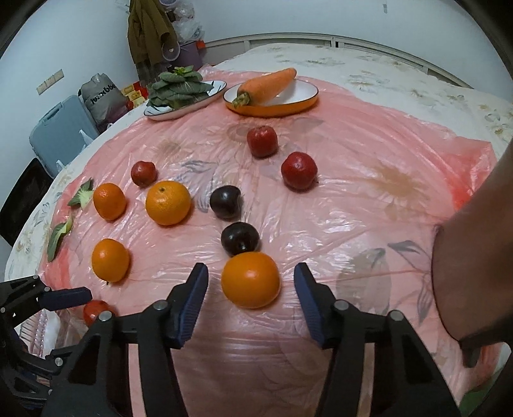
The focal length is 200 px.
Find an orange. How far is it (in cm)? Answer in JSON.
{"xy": [250, 277], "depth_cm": 11.0}
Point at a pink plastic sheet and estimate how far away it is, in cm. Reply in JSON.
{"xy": [394, 174], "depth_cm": 16.8}
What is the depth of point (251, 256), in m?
0.119
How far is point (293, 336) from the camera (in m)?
0.103
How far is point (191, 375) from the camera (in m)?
0.092
